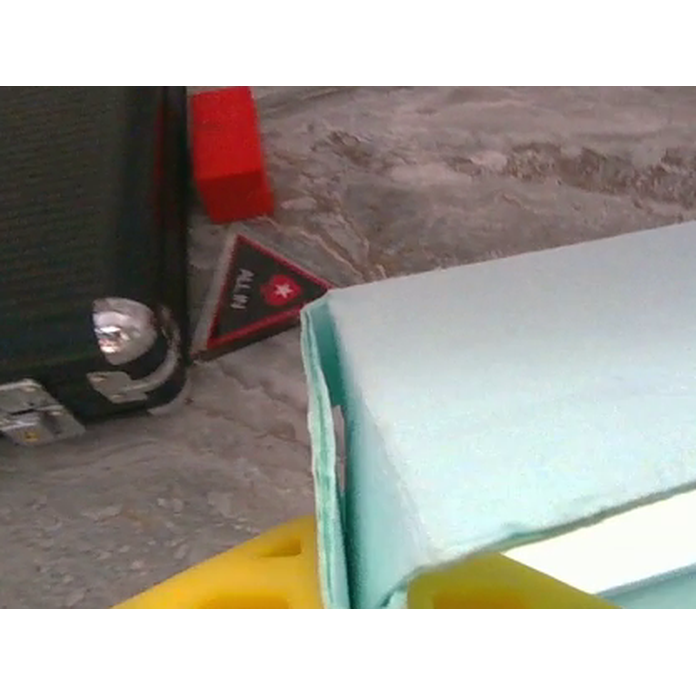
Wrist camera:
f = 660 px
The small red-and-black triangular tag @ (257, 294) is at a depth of 0.275 m.
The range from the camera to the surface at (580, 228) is 0.286 m.
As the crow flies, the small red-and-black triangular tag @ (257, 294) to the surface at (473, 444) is 0.222 m.
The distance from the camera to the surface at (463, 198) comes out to 0.301 m.
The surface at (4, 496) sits 0.249 m from the camera.
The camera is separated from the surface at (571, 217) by 0.289 m.
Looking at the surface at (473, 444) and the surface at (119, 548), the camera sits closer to the surface at (473, 444).
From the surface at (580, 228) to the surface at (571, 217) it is 0.007 m.
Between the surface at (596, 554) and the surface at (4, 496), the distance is 0.211 m.
